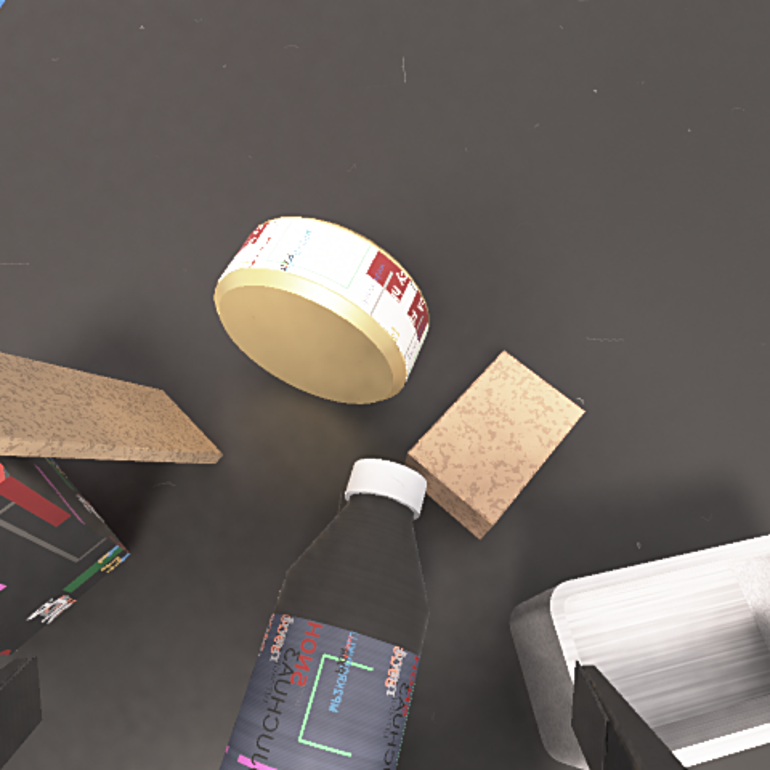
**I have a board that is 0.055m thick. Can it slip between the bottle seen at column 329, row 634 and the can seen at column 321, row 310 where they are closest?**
no

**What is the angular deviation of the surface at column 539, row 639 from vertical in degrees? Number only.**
0

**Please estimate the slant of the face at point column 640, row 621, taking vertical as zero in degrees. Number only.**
90

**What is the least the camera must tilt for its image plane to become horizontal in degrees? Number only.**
28

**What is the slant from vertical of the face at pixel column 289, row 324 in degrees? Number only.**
0

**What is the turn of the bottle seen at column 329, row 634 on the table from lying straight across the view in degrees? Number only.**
75

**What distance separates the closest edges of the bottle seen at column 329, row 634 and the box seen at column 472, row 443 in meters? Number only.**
0.006

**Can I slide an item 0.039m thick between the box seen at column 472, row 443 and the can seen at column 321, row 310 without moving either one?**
no

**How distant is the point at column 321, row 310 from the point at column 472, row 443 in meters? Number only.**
0.085

